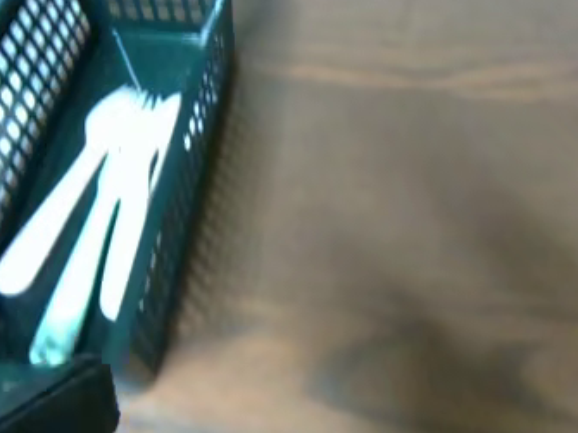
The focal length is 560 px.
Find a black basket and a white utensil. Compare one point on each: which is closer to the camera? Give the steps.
Black basket: at (111, 12), depth ≈ 40.7 cm
White utensil: at (35, 240), depth ≈ 32.0 cm
Depths: 32.0 < 40.7
Answer: white utensil
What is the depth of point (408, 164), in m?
0.375
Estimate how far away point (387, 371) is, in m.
0.303
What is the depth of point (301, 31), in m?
0.437
